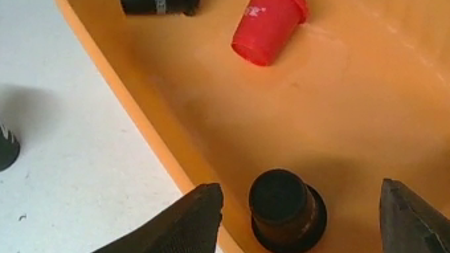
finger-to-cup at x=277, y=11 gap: 166 mm
